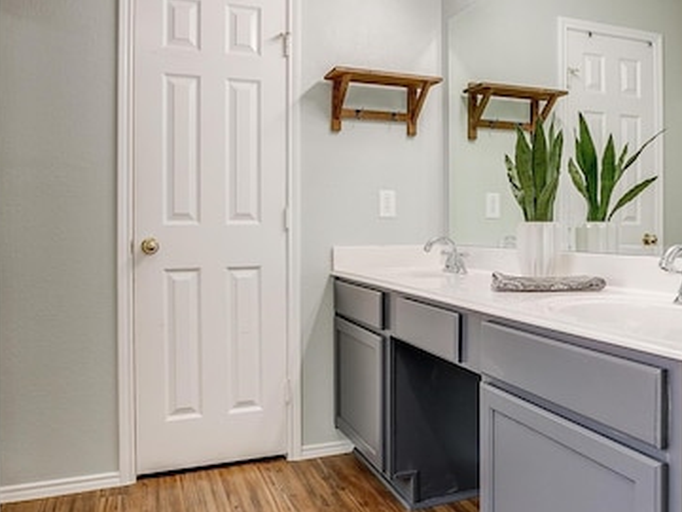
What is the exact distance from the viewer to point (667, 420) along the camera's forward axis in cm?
96

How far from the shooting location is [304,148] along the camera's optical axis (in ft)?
8.41

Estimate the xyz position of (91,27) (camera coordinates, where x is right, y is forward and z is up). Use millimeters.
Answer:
(-903, 2304, 835)

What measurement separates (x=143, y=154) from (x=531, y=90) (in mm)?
1448

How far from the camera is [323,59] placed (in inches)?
102

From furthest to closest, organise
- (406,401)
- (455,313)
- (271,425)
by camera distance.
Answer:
1. (271,425)
2. (406,401)
3. (455,313)

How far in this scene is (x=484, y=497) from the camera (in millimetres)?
1477

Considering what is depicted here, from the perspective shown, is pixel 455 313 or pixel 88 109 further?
pixel 88 109

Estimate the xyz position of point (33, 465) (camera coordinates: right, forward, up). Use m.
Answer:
(-1.09, 2.32, -0.74)

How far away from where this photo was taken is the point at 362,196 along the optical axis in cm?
266

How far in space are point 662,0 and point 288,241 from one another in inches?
62.1

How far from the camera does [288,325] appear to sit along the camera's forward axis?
2581 mm

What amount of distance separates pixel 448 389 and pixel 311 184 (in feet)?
3.31

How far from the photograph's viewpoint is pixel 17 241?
88.9 inches

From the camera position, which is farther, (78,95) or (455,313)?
(78,95)

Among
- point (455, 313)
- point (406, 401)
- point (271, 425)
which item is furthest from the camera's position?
point (271, 425)

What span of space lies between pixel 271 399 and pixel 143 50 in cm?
145

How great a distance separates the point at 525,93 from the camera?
217cm

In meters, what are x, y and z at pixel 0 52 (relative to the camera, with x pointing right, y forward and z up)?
(-1.18, 2.22, 0.71)

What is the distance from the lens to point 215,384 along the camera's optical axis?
8.19 feet

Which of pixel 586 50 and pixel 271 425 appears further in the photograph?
pixel 271 425

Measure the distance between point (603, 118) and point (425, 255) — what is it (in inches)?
43.5

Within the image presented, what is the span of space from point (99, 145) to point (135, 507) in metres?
1.29
